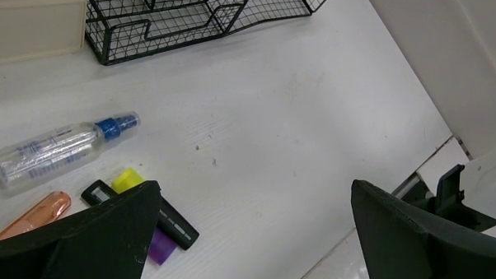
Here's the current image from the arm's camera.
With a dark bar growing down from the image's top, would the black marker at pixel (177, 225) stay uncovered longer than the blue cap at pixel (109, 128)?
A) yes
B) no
A) yes
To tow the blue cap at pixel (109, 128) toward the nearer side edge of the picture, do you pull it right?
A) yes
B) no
B) no
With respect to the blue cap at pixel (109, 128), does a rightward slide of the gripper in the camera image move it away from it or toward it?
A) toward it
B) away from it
B) away from it
